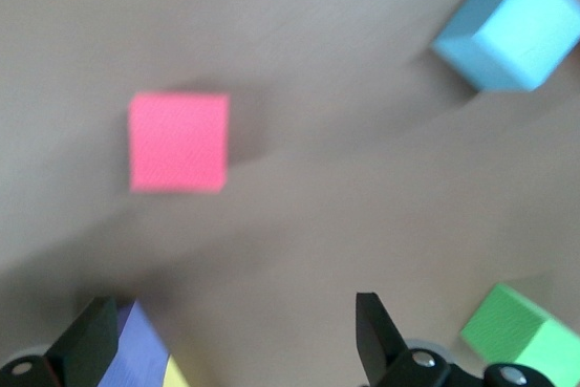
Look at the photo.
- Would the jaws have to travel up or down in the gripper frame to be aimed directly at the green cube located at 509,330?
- Down
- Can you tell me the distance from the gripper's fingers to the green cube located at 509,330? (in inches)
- ~11.6 in
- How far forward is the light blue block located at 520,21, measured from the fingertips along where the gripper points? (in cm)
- ~12.5 cm
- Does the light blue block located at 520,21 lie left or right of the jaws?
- Right
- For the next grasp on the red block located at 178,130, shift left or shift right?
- Left
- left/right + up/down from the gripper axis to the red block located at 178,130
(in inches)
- Left by 1.7 in / up by 2.5 in
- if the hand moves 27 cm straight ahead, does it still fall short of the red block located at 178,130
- Nope
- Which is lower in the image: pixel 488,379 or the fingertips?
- Pixel 488,379
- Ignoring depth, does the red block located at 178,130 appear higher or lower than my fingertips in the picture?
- Higher
